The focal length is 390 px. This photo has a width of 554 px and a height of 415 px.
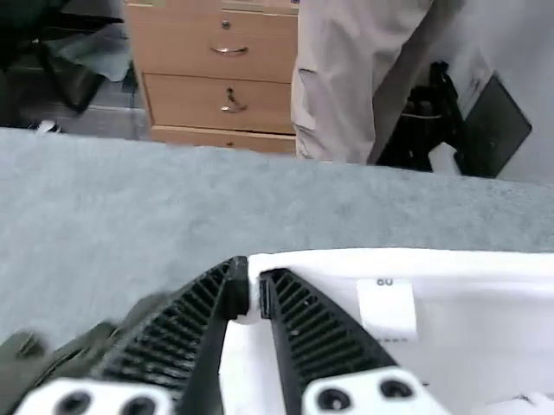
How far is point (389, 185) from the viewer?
41.9 centimetres

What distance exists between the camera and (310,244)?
1.239ft

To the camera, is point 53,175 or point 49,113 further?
point 49,113

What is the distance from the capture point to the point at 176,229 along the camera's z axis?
0.398 meters

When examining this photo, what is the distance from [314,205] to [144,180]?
0.194 meters

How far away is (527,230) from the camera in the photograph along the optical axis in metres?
0.370

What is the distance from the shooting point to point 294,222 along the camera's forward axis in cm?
39.5

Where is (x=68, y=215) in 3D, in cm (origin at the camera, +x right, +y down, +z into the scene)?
(-20.9, 1.4, 41.9)

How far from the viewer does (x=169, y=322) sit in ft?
0.312

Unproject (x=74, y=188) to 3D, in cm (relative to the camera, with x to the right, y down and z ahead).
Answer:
(-21.6, -1.5, 44.4)

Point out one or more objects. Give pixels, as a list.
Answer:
- white shirt (467, 347)
- small white label (387, 308)

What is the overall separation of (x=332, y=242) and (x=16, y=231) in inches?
12.72

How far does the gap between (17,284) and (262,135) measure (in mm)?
790

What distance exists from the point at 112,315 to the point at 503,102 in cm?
88.3

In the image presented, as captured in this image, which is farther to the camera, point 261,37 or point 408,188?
point 261,37

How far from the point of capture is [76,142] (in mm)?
498

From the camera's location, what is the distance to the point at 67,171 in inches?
18.25

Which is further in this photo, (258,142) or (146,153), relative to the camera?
(258,142)
